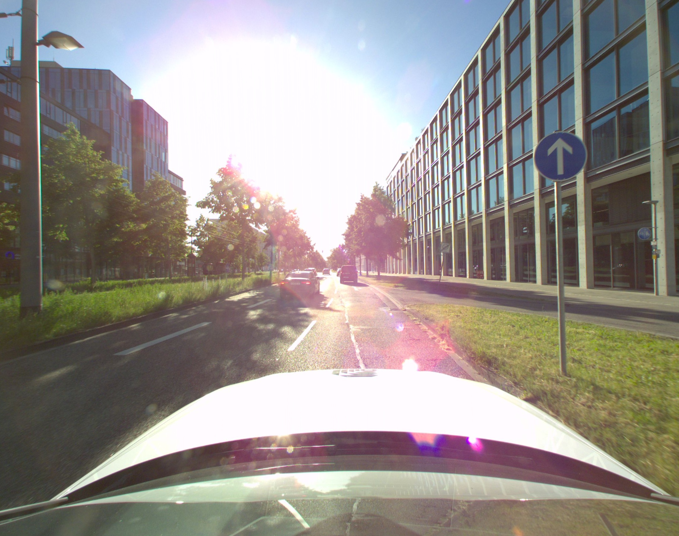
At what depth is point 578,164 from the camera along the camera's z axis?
3.19 metres

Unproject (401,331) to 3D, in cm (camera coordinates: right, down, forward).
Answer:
(150, 150, 655)

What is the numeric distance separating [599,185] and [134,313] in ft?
85.0

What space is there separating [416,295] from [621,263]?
45.1ft

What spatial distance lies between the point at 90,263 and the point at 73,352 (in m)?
60.5

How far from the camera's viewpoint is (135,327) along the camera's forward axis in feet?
24.6

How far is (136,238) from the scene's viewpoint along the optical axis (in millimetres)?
30408

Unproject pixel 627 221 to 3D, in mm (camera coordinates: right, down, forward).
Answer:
(17756, -2787, 16095)

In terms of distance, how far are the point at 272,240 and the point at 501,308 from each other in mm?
25497

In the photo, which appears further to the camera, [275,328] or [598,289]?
[598,289]

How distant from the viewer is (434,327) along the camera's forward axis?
6432 millimetres

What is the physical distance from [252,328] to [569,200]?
26535mm

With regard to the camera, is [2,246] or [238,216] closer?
[238,216]

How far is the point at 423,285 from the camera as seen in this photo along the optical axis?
20.6 metres

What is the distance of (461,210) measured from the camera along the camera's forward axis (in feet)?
111

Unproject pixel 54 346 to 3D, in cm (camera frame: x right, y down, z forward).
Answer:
(-558, 153, 564)

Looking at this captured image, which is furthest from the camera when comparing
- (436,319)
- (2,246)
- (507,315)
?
(2,246)

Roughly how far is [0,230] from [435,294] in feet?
107

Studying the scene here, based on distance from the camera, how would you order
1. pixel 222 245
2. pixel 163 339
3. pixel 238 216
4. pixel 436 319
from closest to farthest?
pixel 163 339
pixel 436 319
pixel 238 216
pixel 222 245

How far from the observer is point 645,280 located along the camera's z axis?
16.9 metres

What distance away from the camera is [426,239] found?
153 feet

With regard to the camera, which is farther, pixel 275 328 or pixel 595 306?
pixel 595 306

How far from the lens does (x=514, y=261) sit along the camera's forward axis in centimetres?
2426
